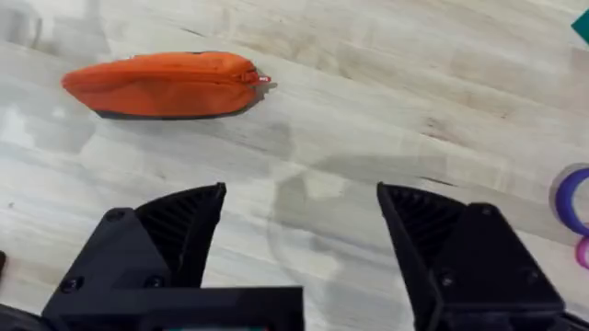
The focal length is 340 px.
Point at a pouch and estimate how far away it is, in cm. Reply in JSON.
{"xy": [161, 85], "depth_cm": 40.1}
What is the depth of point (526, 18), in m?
0.479
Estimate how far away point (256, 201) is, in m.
0.476
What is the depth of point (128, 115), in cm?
47.7
